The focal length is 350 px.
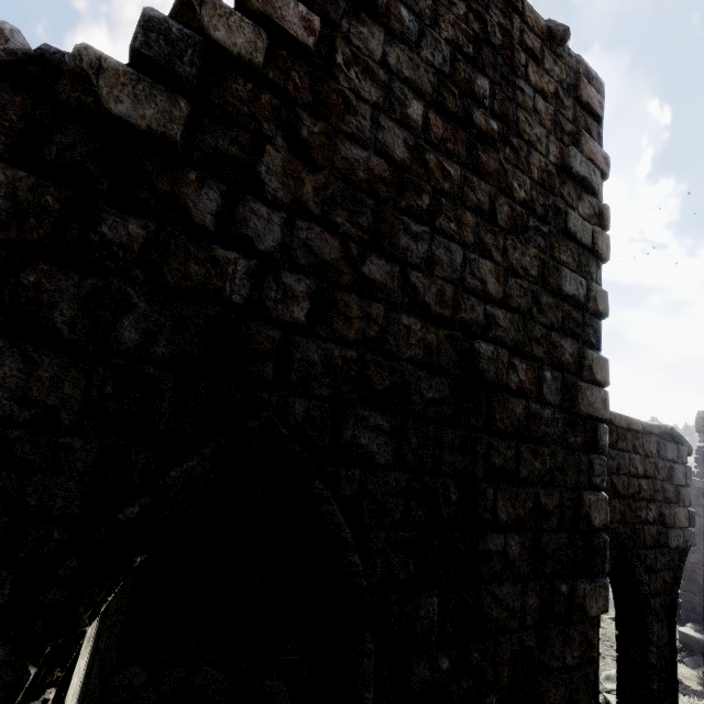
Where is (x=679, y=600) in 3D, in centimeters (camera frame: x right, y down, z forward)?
(1512, 1146, 1627)

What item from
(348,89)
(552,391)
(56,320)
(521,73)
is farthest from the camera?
(521,73)

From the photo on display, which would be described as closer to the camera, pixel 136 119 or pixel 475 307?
pixel 136 119

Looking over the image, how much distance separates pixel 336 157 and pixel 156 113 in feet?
4.01

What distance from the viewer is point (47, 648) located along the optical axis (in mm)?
1607

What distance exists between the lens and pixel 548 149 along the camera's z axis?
4.27m

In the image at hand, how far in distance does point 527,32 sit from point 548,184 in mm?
1956

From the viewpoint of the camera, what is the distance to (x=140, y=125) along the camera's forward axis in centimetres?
202

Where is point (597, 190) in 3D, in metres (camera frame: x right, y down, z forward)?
(3.25, -2.13, 4.66)

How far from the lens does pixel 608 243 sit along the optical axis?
4613mm

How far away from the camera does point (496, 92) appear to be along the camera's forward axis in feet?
12.7

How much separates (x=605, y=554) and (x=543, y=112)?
5165mm

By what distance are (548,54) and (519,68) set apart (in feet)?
2.68

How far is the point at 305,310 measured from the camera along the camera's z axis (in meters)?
2.46

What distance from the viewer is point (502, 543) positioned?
3.14 meters

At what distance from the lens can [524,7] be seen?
4.37 meters

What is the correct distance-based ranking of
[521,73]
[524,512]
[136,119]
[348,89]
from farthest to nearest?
[521,73] > [524,512] > [348,89] > [136,119]

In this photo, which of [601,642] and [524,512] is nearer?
[524,512]

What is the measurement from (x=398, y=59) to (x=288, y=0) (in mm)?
1058

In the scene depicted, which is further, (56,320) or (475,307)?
(475,307)

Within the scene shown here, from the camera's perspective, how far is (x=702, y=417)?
65.0ft

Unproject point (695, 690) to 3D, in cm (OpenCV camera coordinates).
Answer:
(1114, 1096, 1141)

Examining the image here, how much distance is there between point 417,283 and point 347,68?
6.02 ft
